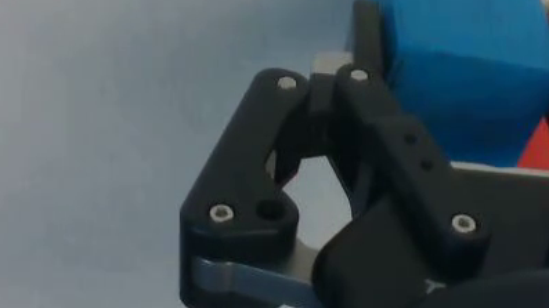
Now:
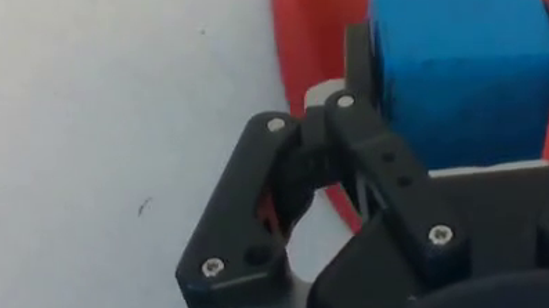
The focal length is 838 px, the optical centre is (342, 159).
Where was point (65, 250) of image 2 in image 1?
out of view
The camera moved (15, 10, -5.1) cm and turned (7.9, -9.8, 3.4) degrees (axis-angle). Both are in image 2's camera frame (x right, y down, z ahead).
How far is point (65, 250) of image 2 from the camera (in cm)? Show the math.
Same point in image 1: out of view, so can't triangulate
Depth ≈ 51.0 cm
